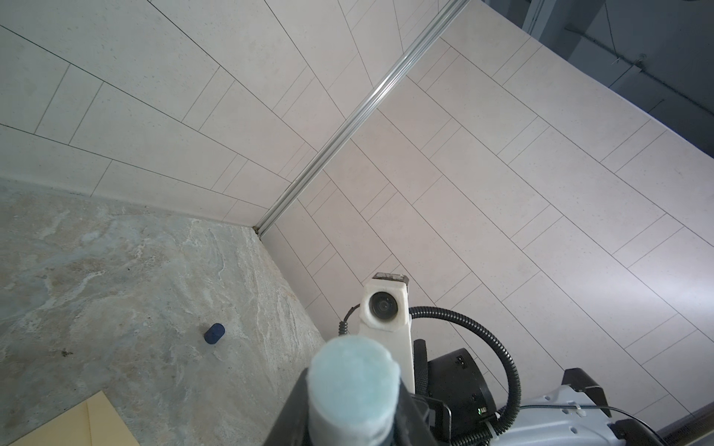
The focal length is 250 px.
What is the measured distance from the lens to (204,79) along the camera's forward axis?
0.474 metres

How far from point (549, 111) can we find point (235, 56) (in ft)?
2.472

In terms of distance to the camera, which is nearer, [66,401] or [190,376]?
[66,401]

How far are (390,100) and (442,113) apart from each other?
166mm

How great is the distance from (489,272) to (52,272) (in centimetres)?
84.5

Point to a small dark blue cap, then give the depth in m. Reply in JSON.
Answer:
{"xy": [214, 333], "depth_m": 0.441}

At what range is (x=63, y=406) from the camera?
0.878 ft

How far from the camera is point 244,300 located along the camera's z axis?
59.0 centimetres

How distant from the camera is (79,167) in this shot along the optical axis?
446 mm

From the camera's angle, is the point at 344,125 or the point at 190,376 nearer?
the point at 190,376

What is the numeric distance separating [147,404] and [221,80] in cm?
52.3

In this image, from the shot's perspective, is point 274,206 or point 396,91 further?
point 274,206

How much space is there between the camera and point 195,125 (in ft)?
1.722

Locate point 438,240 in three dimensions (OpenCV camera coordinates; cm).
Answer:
(26.4, 1.0, 70.5)

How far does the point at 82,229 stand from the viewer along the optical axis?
0.415m

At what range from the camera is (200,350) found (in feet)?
1.397

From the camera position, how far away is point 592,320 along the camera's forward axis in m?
0.575

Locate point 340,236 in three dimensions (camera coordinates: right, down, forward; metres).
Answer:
(-0.014, 0.000, 0.807)
